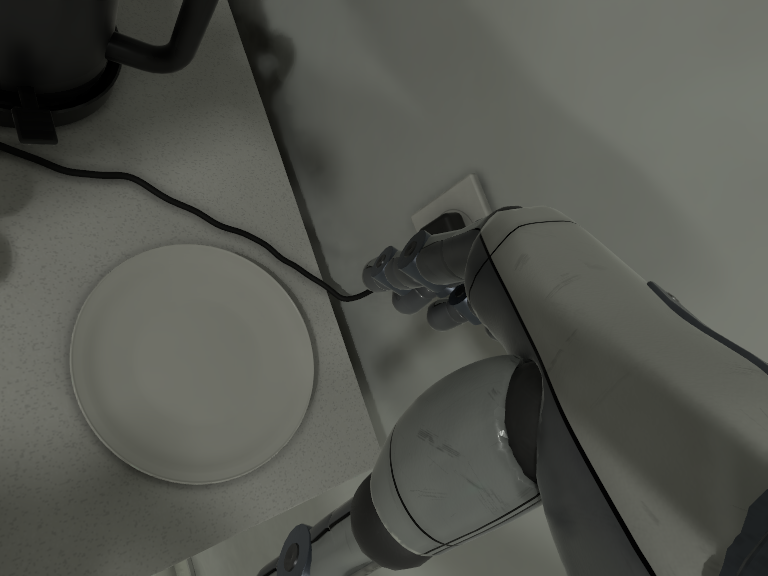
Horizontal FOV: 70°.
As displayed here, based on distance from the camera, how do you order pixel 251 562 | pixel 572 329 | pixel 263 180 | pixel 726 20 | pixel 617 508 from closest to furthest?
pixel 617 508
pixel 572 329
pixel 726 20
pixel 263 180
pixel 251 562

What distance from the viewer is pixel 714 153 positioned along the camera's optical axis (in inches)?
13.19

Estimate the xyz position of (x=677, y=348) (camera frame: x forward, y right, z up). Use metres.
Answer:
(0.082, 0.044, -0.009)

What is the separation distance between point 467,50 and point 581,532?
0.448 meters

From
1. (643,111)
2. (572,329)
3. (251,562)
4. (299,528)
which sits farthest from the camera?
(251,562)

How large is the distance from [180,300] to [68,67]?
199 millimetres

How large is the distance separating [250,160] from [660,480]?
552 mm

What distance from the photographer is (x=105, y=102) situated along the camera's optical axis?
0.494m

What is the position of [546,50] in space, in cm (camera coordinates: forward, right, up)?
(40.6, 12.1, 17.7)

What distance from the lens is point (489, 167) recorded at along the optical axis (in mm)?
457

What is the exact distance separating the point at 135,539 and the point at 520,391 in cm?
39.0

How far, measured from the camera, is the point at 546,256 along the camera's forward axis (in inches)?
4.44

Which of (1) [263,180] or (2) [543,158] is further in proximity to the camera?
(1) [263,180]

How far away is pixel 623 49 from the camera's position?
1.199 ft

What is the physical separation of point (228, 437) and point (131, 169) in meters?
0.251

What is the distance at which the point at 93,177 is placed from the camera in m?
0.458

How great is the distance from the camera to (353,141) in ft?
1.901

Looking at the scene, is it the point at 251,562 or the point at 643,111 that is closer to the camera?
the point at 643,111

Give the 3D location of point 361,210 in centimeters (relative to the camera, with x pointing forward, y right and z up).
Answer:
(58.6, -2.4, 8.3)

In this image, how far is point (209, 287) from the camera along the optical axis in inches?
18.98

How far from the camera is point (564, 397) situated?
8.6cm

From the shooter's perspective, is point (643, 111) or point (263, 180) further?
point (263, 180)
